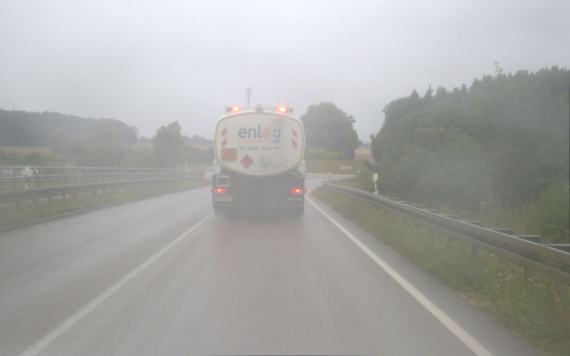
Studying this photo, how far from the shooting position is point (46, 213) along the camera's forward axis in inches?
1035

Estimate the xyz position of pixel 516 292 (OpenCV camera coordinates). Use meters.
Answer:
(2.49, 1.25, 10.85)

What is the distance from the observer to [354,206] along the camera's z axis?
30.5 m

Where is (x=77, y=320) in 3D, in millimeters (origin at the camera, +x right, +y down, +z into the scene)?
(-1954, 1382, 9692)

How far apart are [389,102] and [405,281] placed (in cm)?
1325

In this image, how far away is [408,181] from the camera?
48.4m

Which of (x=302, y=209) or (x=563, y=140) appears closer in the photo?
(x=302, y=209)

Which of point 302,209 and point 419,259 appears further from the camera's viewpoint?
point 302,209

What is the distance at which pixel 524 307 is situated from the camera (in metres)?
10.7

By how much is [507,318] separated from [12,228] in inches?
570

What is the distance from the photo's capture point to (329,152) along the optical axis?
26388 mm

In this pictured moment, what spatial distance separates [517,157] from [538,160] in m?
1.29

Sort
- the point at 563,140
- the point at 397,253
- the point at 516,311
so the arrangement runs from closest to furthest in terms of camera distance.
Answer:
the point at 516,311, the point at 397,253, the point at 563,140

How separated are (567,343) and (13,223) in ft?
53.1

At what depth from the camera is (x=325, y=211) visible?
26125mm

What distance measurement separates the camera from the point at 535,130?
32.5m

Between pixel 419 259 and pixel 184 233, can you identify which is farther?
pixel 184 233

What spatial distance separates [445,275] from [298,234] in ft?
41.6

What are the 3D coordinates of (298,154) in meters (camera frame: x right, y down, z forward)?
(0.41, -0.51, 26.39)

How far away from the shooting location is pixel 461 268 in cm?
1396

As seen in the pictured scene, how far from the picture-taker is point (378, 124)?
25.9m

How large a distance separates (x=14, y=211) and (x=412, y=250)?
40.5 feet

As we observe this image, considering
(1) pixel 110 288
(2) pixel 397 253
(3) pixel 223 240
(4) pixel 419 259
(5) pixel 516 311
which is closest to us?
(5) pixel 516 311
